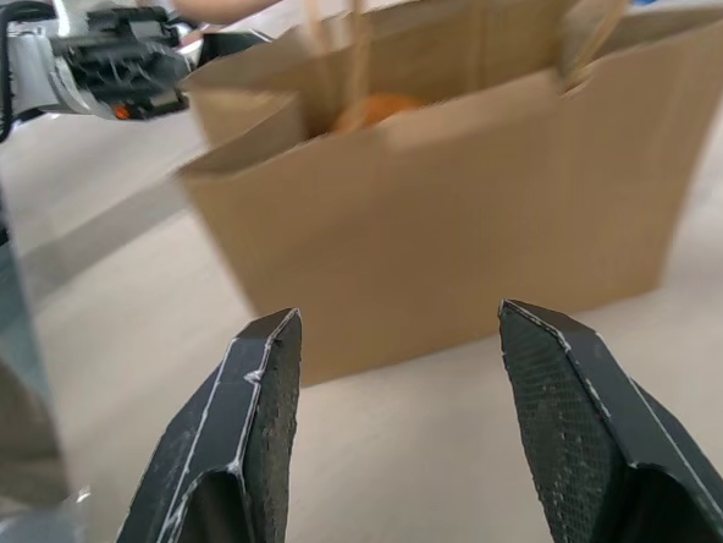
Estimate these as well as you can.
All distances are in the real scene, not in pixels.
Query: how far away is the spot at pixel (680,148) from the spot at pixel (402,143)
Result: 4.0 inches
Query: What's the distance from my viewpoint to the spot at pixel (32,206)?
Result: 17.8 inches
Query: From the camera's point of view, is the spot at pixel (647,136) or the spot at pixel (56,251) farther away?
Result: the spot at pixel (56,251)
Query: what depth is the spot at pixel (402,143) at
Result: 5.9 inches
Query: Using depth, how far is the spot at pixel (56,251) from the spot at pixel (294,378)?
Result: 15.4 inches
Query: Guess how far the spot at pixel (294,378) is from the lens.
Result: 3.5 inches
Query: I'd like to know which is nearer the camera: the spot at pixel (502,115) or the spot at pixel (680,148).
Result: the spot at pixel (502,115)
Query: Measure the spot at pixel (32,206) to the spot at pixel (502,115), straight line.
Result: 18.6 inches
